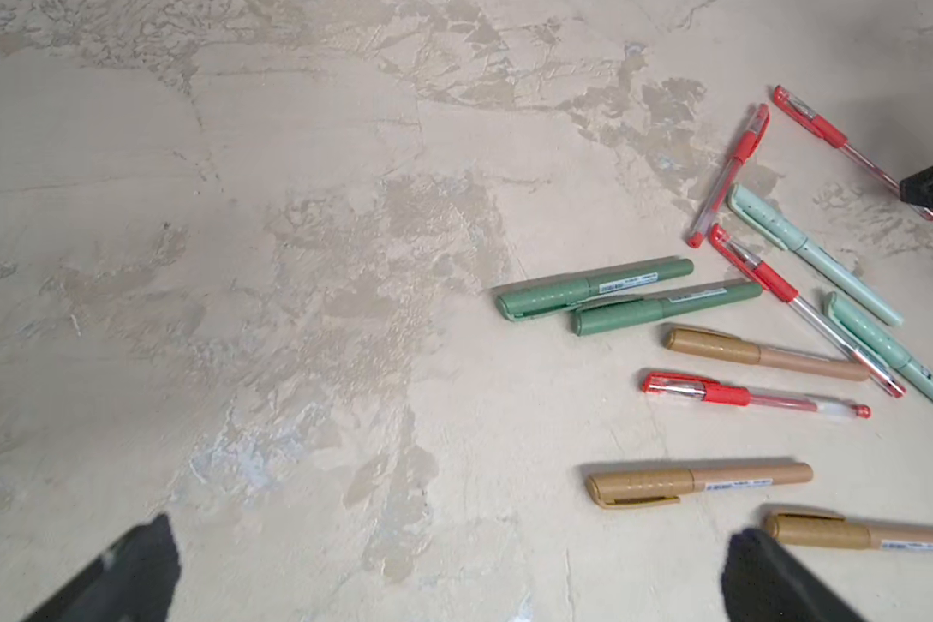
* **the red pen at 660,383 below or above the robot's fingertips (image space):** above
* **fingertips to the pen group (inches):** 11
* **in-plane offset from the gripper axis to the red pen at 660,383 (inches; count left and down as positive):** -5, 5
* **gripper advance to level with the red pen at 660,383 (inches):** 8
